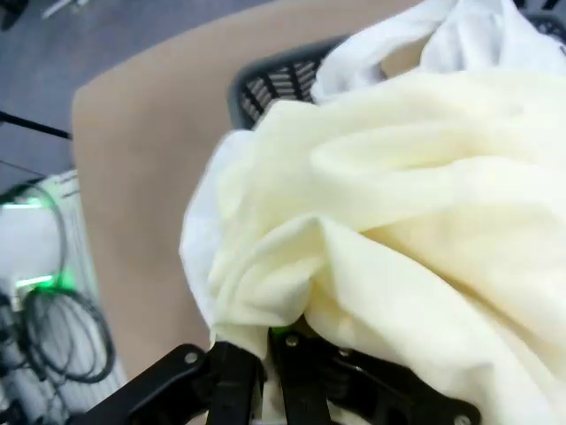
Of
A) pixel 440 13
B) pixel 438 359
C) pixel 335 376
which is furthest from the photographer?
pixel 440 13

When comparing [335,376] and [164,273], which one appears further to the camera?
[164,273]

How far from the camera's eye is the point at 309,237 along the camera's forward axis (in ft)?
0.317

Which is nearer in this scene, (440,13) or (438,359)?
(438,359)

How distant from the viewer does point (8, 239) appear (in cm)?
38.8

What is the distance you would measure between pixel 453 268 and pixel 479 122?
53 millimetres

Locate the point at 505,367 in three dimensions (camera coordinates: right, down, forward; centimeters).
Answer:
(5.8, 3.9, 6.4)

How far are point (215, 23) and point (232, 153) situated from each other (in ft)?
0.804

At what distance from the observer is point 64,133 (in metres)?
0.796

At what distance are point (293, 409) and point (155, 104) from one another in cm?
35.5

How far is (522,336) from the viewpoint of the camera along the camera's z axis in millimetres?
75

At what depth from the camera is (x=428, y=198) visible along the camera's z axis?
0.090 meters

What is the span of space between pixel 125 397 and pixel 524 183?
5.45 inches

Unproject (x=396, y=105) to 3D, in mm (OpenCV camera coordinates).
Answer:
(41, -42, 108)

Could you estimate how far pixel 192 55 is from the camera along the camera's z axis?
333mm

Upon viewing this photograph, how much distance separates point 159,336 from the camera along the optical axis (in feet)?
1.100

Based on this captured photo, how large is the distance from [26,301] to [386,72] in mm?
709

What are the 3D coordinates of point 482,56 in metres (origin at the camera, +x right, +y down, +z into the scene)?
(0.109, -0.090, 0.136)

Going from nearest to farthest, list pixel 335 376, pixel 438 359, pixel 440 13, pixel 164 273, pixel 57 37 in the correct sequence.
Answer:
pixel 438 359 < pixel 335 376 < pixel 440 13 < pixel 164 273 < pixel 57 37

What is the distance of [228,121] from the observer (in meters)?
0.326

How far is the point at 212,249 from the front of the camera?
0.188 meters

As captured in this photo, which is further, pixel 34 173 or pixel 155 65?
pixel 34 173

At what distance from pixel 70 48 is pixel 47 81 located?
23.1 centimetres
